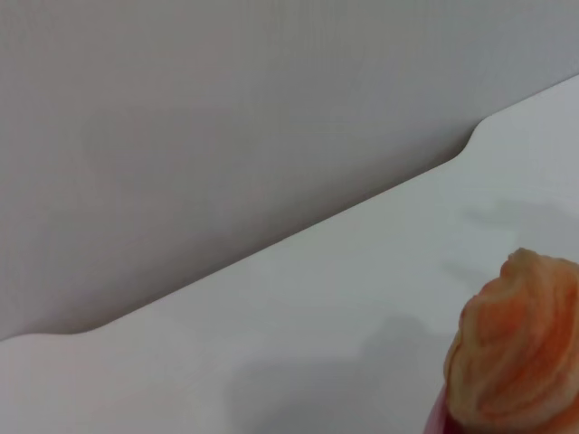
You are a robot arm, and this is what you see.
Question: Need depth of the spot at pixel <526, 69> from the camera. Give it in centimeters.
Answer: It's about 45.8 centimeters away.

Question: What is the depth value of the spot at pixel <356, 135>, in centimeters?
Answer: Maybe 40.8 centimeters.

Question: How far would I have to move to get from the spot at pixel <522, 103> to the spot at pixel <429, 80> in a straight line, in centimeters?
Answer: I get 13.1 centimeters.

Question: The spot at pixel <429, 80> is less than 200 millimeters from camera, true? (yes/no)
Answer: no

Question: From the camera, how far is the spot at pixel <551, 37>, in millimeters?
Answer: About 441 millimeters from the camera.

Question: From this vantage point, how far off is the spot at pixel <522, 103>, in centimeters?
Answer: That's 48.6 centimeters.

